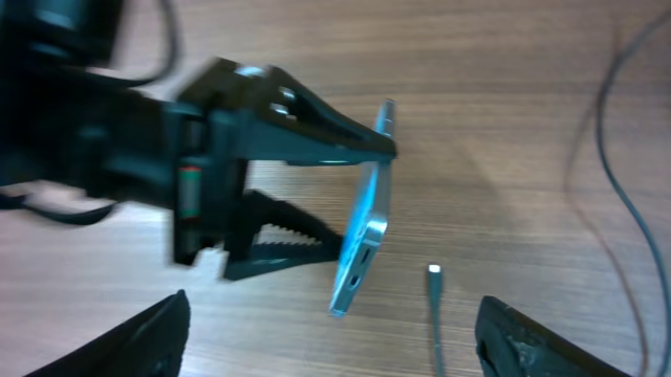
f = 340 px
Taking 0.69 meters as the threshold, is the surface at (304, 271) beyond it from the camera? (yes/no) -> no
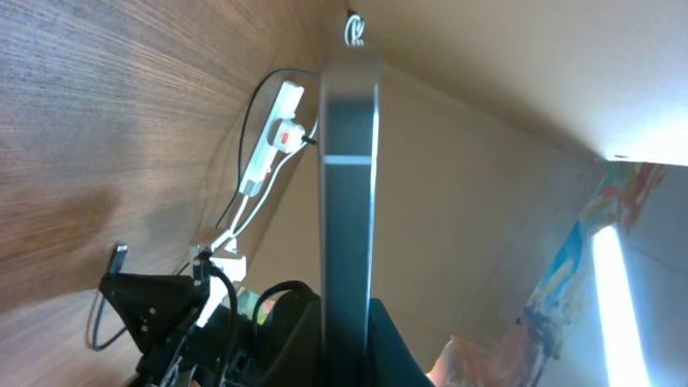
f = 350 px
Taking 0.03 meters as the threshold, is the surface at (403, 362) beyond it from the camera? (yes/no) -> yes
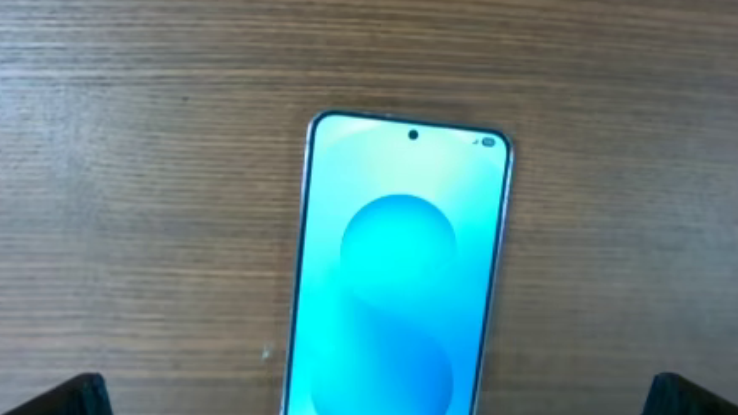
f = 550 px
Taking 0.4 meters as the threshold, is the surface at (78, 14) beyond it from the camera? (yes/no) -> no
